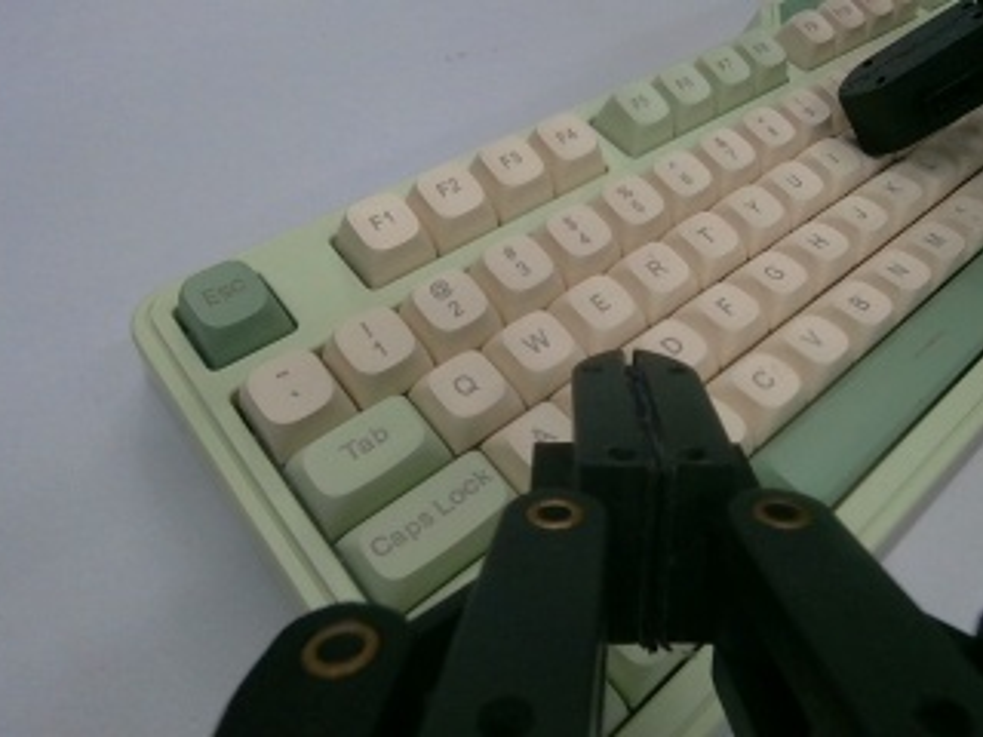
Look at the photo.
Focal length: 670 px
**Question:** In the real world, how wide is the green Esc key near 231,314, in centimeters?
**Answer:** That'd be about 1.8 cm.

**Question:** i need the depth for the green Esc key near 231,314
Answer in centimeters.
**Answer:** Approximately 13.6 cm.

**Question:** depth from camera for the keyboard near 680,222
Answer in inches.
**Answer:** Around 7.0 in.

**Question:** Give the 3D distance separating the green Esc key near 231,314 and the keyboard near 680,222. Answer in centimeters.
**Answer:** I'd say 11.1 cm.

